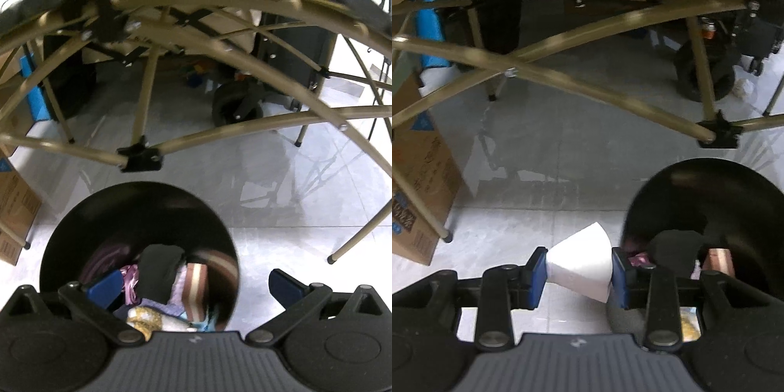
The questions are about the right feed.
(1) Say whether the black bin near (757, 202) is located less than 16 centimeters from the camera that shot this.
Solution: No.
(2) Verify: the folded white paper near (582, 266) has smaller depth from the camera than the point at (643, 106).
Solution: Yes.
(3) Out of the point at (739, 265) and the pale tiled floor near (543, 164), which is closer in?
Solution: The point at (739, 265) is closest.
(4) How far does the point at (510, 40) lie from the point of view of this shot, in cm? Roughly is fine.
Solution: Estimated at 70 centimeters.
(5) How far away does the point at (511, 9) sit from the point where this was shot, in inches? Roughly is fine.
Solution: Roughly 23 inches.
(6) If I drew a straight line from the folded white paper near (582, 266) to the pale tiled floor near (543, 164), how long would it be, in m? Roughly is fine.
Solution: Looks like 0.52 meters.
